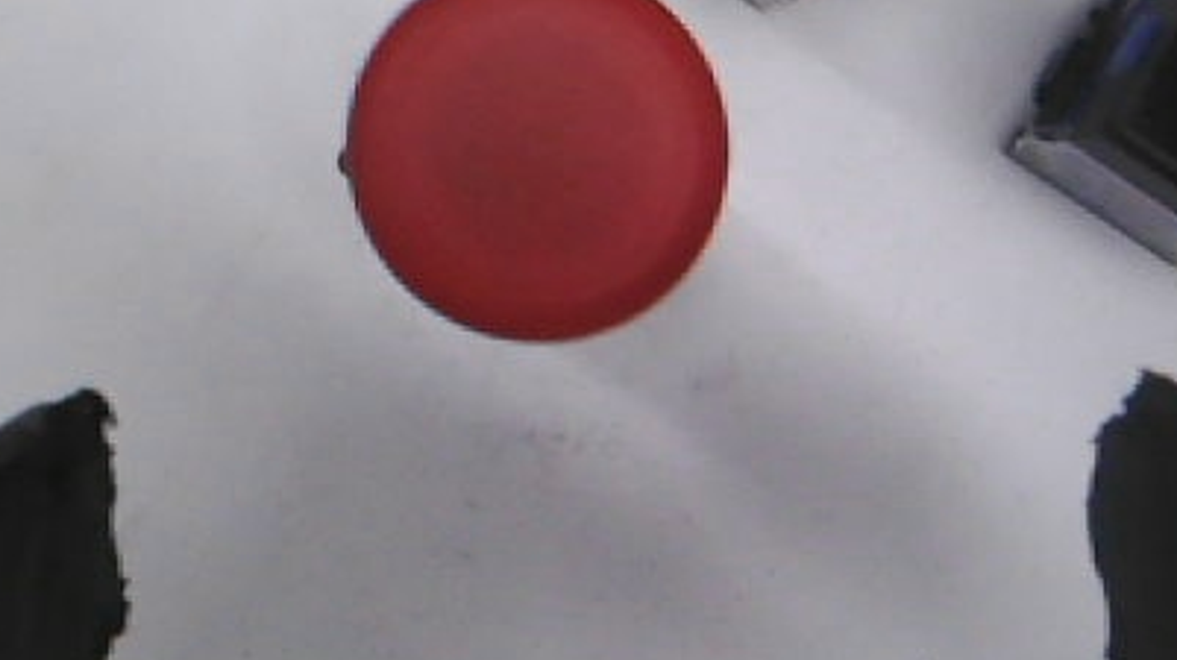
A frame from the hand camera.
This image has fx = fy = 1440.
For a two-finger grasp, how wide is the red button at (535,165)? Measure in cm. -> 3.8cm
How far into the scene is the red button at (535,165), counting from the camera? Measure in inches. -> 5.6in
